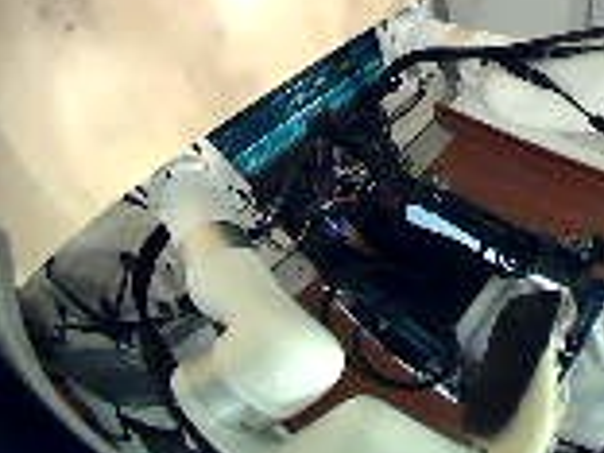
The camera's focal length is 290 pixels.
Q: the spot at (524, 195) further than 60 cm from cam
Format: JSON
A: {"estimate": true}
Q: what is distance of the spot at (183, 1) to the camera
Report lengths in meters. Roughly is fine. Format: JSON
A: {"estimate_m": 0.26}
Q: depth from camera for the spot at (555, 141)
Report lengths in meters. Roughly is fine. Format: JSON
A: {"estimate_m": 1.15}
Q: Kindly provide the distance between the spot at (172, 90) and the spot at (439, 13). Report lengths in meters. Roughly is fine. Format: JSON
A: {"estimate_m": 1.53}
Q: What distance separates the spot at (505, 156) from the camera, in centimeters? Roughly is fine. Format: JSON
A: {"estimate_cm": 141}
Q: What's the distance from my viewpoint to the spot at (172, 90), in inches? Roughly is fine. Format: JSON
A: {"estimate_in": 13}
